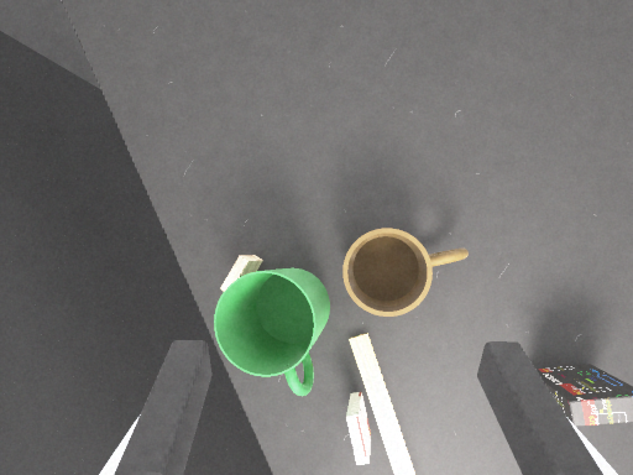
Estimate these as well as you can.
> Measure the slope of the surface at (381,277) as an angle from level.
Approx. 0 deg.
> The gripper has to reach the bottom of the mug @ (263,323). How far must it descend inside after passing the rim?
Approx. 11.4cm.
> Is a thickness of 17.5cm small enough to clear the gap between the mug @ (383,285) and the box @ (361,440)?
Nope.
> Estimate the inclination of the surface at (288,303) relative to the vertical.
Approx. 90 deg.
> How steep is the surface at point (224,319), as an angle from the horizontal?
Approx. 90 deg.
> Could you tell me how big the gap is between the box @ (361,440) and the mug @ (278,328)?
Approx. 4.1cm.
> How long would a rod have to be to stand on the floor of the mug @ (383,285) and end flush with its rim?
Approx. 7.8cm.
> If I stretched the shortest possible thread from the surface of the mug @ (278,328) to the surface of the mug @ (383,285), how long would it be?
Approx. 2.9cm.
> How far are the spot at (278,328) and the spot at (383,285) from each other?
Approx. 12.7cm.
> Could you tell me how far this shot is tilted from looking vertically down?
Approx. 9 deg.
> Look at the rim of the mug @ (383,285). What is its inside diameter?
Approx. 7.0cm.
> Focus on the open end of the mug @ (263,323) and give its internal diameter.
Approx. 8.5cm.
